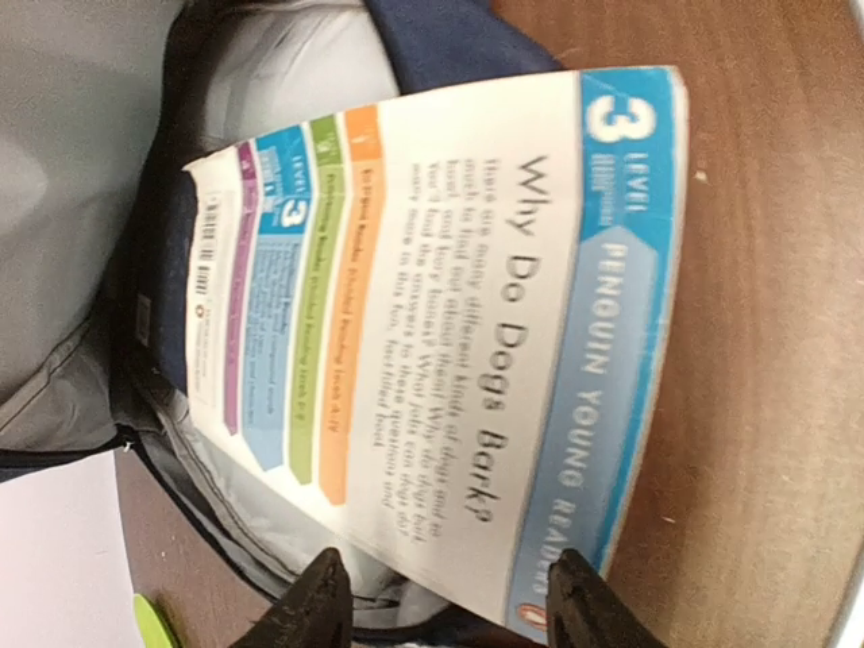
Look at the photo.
With respect to the gripper tips, the lateral displacement of the bag at pixel (253, 68) is 119 mm to the left.
Measured along the approach axis, the fingertips are short of the bag at pixel (253, 68) by 209 mm.
